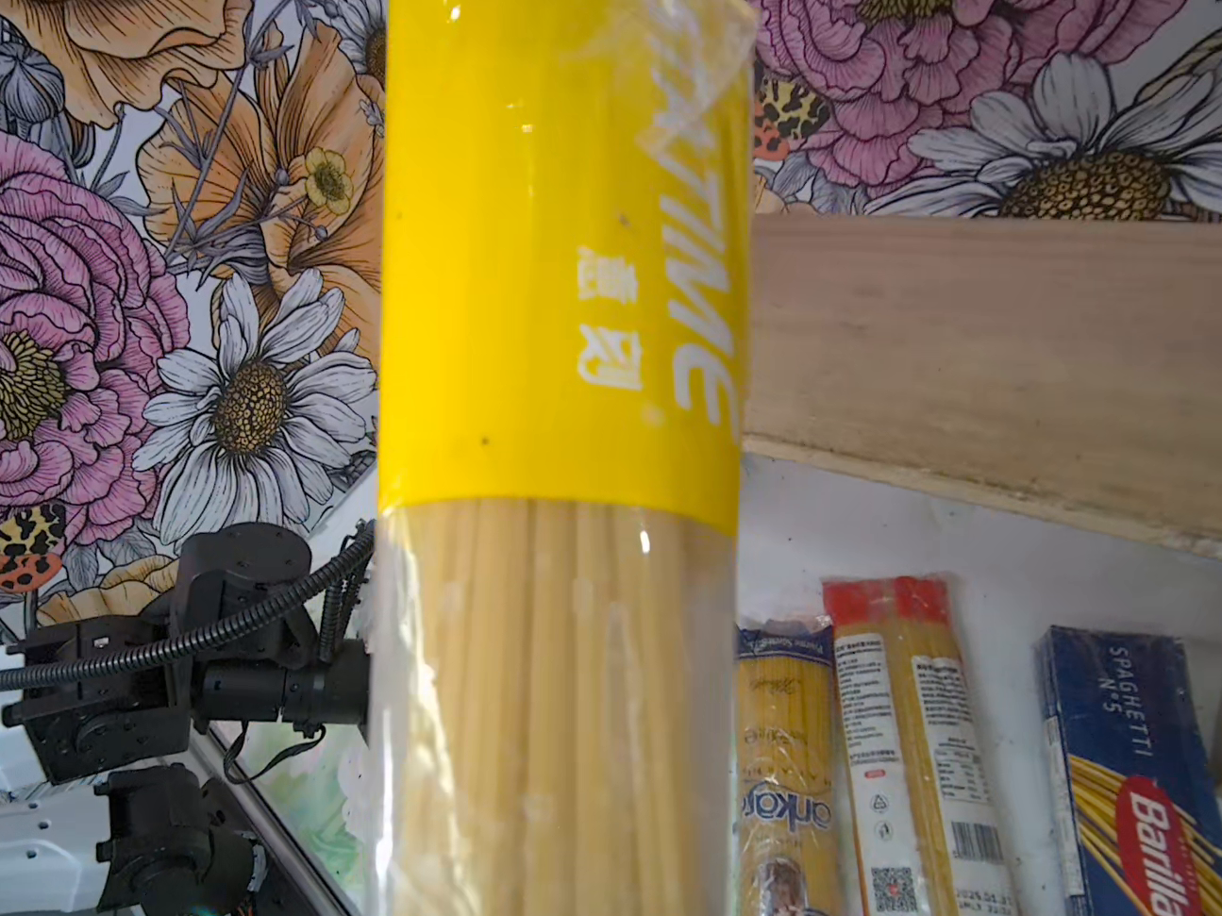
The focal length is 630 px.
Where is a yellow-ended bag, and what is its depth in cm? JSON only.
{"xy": [555, 340], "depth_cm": 7.2}
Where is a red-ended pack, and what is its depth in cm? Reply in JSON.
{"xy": [918, 790], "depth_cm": 40.3}
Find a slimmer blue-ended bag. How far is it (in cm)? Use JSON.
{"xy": [781, 808], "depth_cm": 42.0}
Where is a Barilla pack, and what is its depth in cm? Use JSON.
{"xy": [1154, 889], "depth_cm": 33.4}
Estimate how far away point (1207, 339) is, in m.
0.307
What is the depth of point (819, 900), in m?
0.390
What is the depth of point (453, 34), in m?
0.081
